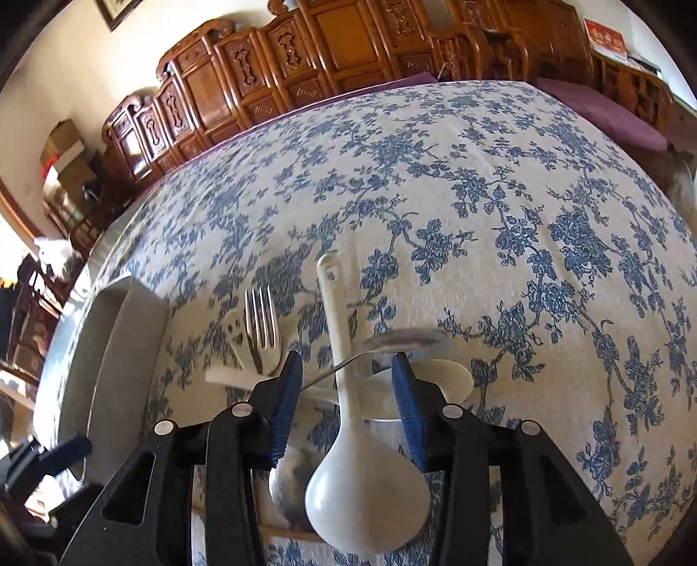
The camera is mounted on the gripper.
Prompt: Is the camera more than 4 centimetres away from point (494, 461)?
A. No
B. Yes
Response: B

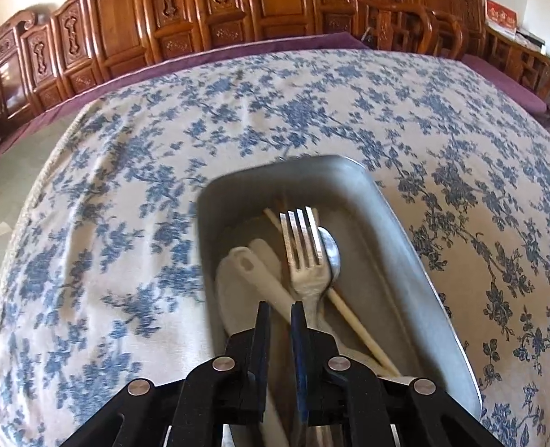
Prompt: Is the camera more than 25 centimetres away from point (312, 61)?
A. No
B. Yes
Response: B

